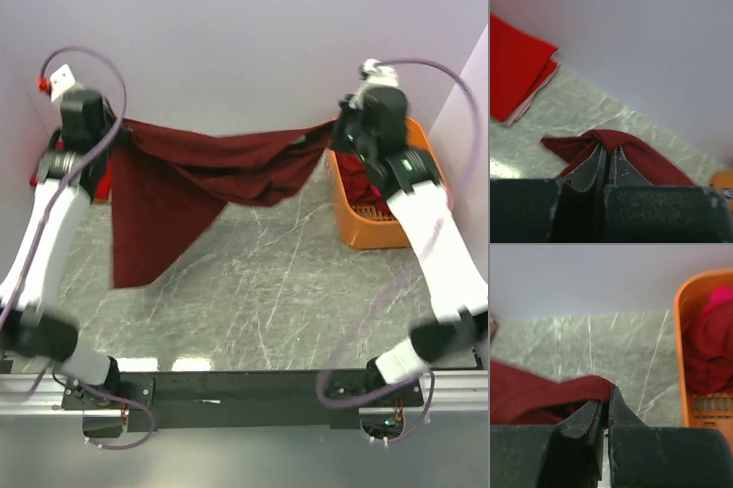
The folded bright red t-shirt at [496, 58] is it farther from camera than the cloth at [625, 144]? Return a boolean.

true

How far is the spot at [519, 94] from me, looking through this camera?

43.1 centimetres

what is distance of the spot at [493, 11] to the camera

48.8 centimetres

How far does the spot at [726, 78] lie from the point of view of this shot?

42.2 centimetres

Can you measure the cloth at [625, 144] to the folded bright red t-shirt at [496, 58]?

39.6 centimetres

